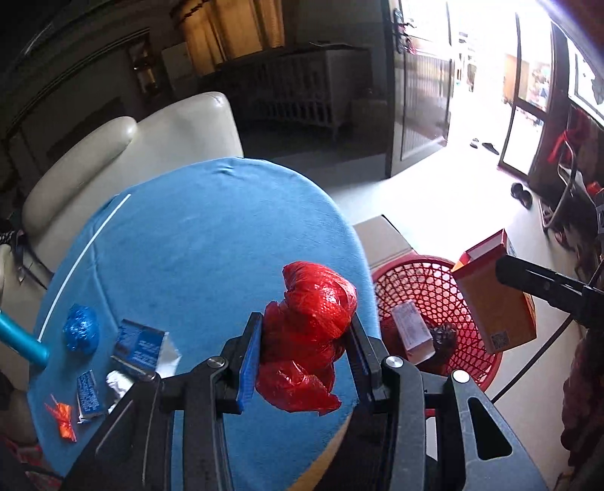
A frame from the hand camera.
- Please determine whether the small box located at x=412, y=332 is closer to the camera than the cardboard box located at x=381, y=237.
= yes
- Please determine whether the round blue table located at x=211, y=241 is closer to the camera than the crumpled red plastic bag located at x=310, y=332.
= no
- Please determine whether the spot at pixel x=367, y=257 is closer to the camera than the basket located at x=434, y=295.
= no
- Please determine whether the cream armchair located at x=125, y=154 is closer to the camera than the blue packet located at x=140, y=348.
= no
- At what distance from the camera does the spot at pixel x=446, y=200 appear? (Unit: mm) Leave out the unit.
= 1201
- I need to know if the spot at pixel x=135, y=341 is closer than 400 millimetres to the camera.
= yes
